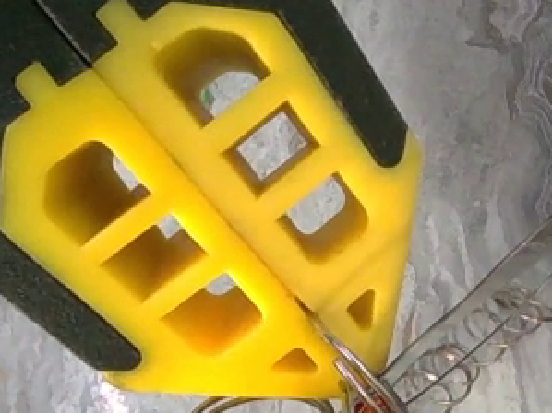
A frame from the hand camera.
The spot at pixel [492, 338] sits deeper in the scene than the spot at pixel [301, 179], by 17.1 cm.
The depth of the spot at pixel [508, 342] exceeds that of the spot at pixel [167, 28] by 18.1 cm.
The spot at pixel [2, 157] appears at a camera distance of 8.0 cm.
The range from the camera to the spot at pixel [549, 397] is 25.1 cm.
Measured from the camera, the spot at pixel [76, 365] is 29.3 cm away.
